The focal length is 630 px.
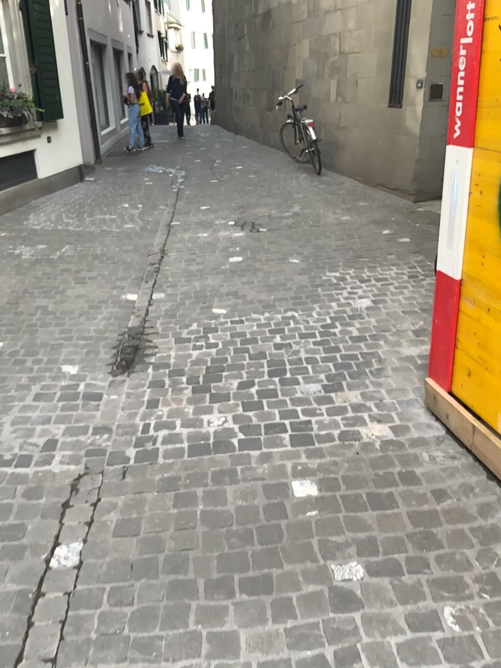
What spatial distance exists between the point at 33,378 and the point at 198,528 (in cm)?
150

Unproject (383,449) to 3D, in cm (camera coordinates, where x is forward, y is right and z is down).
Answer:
(256, 53, 46)

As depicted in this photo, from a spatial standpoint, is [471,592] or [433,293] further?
[433,293]

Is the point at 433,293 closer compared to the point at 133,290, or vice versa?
the point at 433,293

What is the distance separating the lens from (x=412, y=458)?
250cm

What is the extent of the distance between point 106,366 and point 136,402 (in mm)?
445

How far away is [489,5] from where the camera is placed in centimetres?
205

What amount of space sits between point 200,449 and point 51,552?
744 millimetres

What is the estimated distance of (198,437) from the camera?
2.73m

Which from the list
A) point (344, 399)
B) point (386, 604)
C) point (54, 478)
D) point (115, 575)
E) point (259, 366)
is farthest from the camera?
point (259, 366)

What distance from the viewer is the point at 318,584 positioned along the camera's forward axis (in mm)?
1937

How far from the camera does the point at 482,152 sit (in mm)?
2231

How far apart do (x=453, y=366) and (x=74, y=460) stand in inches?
64.0

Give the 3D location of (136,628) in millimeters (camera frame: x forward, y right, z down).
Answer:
(1827, -331, 852)

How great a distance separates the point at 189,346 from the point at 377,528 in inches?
68.9

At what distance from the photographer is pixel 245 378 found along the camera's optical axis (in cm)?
320

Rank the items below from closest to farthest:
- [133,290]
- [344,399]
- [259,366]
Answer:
[344,399]
[259,366]
[133,290]

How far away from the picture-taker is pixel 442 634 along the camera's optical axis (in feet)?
5.73

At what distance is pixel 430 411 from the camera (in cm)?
278

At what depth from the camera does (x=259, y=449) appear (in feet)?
8.61

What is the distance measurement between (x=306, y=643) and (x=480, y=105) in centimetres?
181

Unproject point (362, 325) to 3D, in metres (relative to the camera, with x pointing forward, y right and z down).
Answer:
(3.72, 0.66, -0.05)
